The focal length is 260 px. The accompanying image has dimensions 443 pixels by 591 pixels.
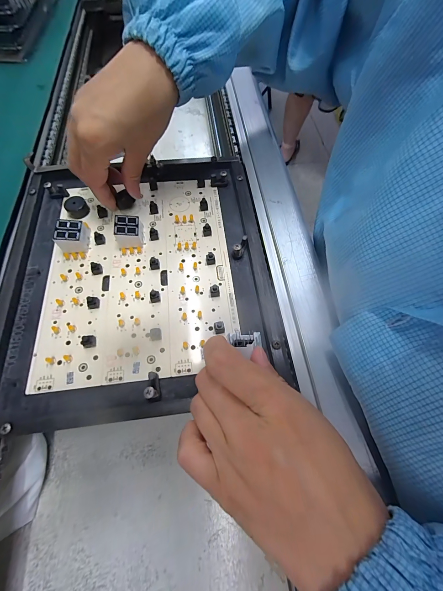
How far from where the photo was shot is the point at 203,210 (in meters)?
0.277

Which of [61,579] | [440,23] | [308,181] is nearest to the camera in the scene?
[440,23]

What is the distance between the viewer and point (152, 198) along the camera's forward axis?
0.283m

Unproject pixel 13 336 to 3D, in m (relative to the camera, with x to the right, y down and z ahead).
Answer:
(-0.173, 0.034, 0.213)

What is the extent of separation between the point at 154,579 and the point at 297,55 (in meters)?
0.504

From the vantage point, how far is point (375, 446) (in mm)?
168

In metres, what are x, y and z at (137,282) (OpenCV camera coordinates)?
(-0.077, -0.012, 0.236)

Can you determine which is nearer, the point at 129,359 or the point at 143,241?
the point at 129,359

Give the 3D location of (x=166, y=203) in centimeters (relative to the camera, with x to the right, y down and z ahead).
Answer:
(-5.9, -10.1, 28.0)

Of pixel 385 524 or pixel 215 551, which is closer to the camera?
pixel 385 524

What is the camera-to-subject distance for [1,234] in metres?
0.250

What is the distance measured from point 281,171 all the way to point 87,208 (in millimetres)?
218

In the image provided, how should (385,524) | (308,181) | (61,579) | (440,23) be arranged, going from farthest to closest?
(308,181) → (61,579) → (440,23) → (385,524)

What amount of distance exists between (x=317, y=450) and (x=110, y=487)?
0.241 m

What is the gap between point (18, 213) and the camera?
0.857 feet

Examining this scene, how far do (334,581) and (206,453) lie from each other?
0.070 meters

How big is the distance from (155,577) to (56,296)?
0.266 m

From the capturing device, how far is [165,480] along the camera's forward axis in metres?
0.259

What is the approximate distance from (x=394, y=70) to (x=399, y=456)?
0.252 m

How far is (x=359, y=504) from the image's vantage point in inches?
4.41

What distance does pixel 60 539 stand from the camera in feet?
0.787

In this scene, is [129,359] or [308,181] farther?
[308,181]

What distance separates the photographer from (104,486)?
0.257 meters
